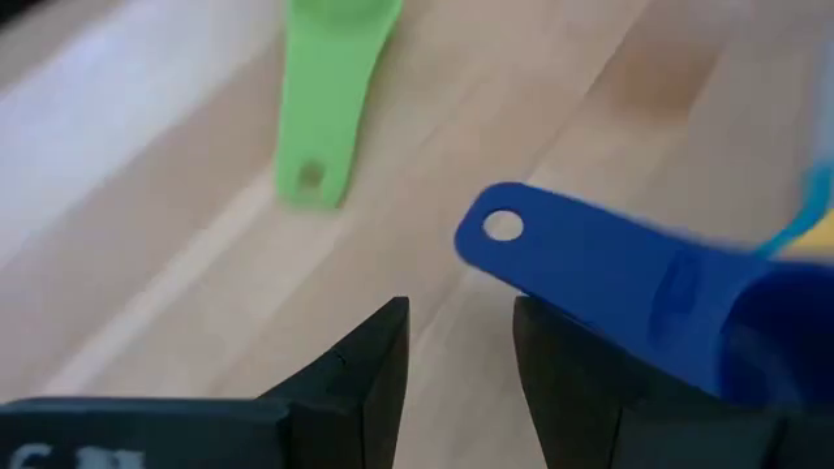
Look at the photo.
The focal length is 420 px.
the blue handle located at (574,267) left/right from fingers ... 1.1 in to the right
